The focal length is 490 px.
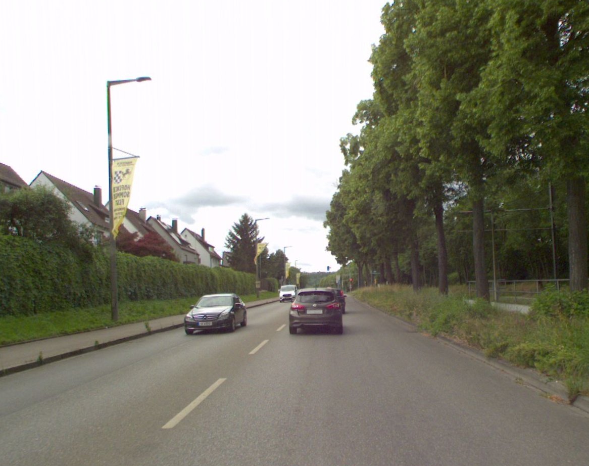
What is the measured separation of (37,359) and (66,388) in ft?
13.1

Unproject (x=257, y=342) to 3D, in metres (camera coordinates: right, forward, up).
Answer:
(-1.00, 13.70, -3.08)

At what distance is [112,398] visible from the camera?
746 cm

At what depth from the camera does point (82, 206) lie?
51.3m

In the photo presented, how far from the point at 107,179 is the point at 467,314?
17.0m

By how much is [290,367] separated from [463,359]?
3579 mm

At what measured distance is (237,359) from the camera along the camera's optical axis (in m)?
10.6

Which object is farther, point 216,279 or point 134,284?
point 216,279

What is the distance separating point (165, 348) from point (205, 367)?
174 inches

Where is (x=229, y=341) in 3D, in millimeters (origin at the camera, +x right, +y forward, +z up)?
(-1896, 14459, -3220)

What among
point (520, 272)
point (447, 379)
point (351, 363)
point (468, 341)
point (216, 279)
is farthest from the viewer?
point (520, 272)

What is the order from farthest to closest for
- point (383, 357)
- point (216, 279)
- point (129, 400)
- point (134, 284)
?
point (216, 279)
point (134, 284)
point (383, 357)
point (129, 400)

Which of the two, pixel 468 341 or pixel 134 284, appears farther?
pixel 134 284

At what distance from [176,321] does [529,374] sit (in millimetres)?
19675

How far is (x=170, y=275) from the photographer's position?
36.6 meters

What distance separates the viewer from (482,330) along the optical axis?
10.4 m

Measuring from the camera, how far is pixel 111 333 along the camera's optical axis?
18622 mm

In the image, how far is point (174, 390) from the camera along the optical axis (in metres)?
7.55

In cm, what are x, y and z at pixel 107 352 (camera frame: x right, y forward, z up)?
(-523, 1395, -335)

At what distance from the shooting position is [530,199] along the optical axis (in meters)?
42.1

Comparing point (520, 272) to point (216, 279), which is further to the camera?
point (520, 272)

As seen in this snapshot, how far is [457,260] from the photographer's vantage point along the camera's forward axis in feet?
229

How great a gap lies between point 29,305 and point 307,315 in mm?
10959
